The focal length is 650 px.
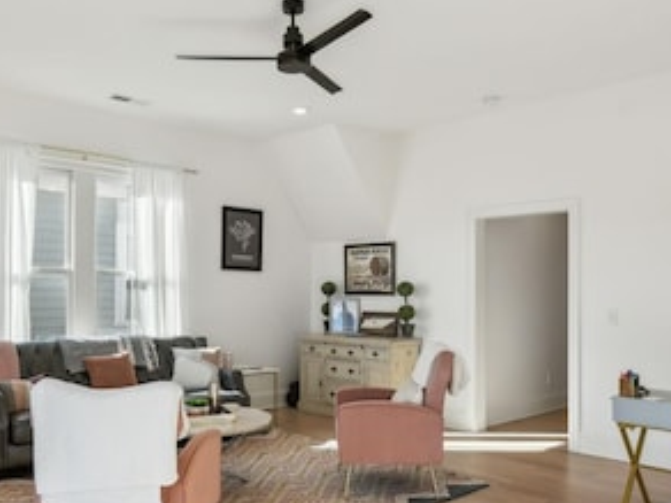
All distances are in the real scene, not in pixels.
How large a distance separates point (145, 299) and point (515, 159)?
3705 mm

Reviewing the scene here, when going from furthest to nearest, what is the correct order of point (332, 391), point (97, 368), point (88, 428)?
point (332, 391) → point (97, 368) → point (88, 428)

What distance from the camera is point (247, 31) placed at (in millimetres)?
4248

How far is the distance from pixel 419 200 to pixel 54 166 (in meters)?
3.58

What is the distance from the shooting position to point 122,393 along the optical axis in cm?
258

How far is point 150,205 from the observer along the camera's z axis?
631 centimetres

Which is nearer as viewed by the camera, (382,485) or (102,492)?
(102,492)

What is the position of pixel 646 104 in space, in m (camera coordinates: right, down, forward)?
(2.40, -1.12, 5.27)

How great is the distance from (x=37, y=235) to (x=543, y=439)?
4952 millimetres

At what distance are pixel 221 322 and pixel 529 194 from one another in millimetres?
3399

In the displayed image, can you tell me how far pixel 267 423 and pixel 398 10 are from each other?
2696 mm

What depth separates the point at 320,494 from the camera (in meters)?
4.16

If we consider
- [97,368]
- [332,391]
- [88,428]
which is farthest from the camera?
[332,391]

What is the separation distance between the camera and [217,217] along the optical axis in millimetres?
7020

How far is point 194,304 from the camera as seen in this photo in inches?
265

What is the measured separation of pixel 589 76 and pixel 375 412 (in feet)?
10.3

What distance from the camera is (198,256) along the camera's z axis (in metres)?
6.84

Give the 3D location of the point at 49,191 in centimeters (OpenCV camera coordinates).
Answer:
(-260, -53, 580)

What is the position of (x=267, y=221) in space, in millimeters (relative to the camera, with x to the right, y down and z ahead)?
(-803, -325, 7513)

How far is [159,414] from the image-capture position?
262 cm

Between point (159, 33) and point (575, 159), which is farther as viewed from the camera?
point (575, 159)

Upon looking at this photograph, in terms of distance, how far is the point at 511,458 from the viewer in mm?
5295
